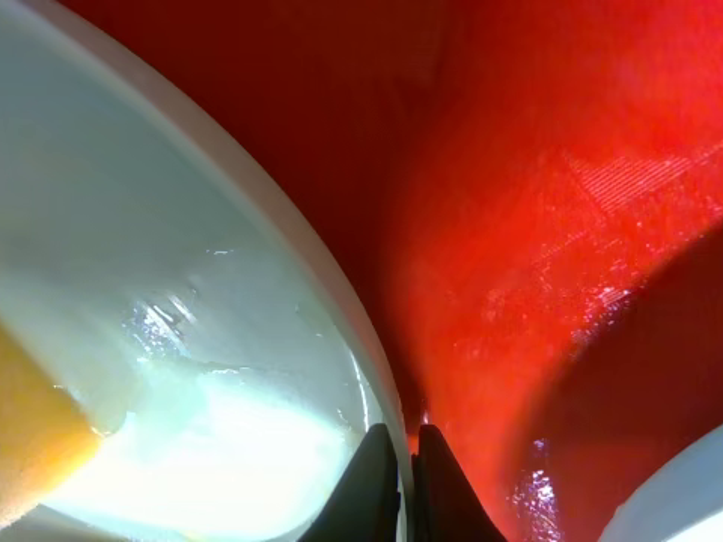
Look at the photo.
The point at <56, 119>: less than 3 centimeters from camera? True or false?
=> False
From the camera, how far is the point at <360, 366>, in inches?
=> ~3.4 inches
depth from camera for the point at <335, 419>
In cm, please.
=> ~9.8 centimeters
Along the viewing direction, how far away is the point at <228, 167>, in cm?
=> ~7.5 centimeters
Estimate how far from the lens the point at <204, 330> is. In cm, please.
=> ~9.5 centimeters
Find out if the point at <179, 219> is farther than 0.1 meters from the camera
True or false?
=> False
